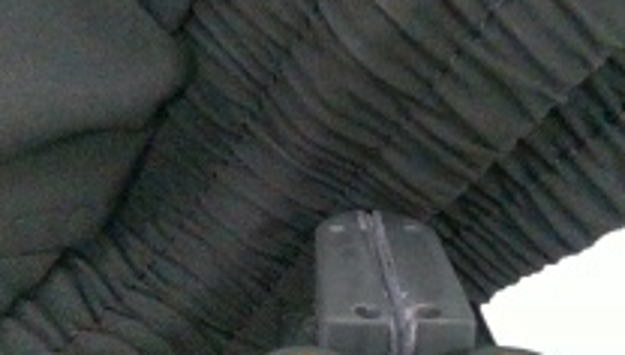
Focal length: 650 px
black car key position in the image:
no black car key in view
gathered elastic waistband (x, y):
(386, 109)
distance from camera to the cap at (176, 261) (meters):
can't see any cap
